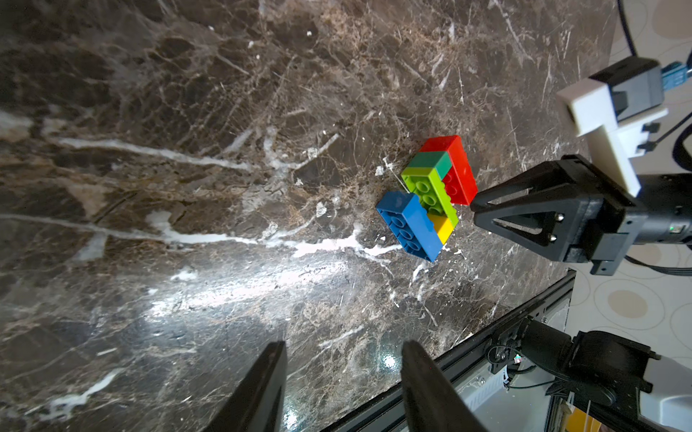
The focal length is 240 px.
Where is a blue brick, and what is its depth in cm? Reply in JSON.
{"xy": [402, 212], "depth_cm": 18.9}
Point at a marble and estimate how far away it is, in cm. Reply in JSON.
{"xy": [212, 132], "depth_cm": 13.7}
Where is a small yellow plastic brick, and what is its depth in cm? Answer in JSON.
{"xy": [440, 221], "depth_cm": 22.2}
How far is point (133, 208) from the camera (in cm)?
12.3
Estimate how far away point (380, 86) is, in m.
0.20
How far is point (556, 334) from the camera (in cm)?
39.7
